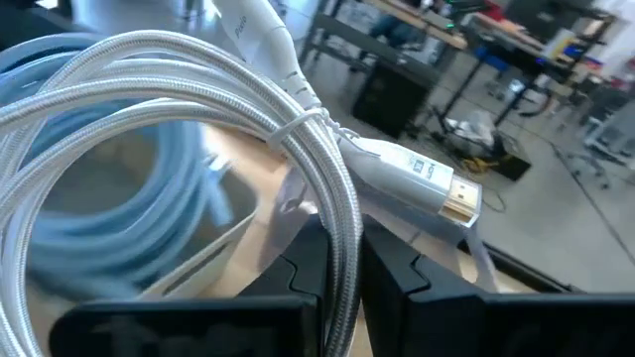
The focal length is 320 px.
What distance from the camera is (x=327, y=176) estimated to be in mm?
92

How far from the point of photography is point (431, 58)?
2915 millimetres

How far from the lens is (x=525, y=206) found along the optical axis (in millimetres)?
2615

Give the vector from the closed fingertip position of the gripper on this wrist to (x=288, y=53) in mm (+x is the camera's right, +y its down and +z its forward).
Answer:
(-20, -62, 4)

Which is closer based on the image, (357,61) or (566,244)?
(566,244)

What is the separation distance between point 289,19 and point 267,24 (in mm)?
4328

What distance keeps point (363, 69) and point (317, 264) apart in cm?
311.8

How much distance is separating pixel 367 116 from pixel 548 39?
5.869ft

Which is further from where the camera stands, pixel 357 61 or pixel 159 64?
pixel 357 61

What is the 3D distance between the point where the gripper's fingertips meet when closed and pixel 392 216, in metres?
0.30

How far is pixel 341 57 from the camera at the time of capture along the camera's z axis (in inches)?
117.20

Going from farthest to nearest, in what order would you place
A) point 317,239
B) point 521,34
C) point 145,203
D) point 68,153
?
point 521,34
point 145,203
point 68,153
point 317,239

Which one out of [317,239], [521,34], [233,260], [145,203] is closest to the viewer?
[317,239]

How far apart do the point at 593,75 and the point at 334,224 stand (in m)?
5.09

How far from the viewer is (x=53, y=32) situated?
0.33m

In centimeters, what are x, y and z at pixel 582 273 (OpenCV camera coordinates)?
(181.0, 64.7, 216.2)

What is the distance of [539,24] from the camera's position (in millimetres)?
2779

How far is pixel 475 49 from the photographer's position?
9.629ft

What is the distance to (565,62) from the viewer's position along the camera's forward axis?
286.3cm

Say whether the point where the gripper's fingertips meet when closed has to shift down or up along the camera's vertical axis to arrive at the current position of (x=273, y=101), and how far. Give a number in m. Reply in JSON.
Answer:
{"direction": "up", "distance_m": 0.041}

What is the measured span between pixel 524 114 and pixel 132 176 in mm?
3785

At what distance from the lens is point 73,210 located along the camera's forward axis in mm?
266

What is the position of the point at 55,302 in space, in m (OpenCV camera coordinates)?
(-0.167, 0.081, 0.205)

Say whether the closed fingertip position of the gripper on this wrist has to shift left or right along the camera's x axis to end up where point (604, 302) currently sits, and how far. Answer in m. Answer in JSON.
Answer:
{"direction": "right", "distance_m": 0.022}

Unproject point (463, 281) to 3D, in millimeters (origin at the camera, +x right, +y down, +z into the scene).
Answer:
(30, 21, 66)

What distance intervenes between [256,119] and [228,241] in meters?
0.15

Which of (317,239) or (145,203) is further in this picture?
(145,203)
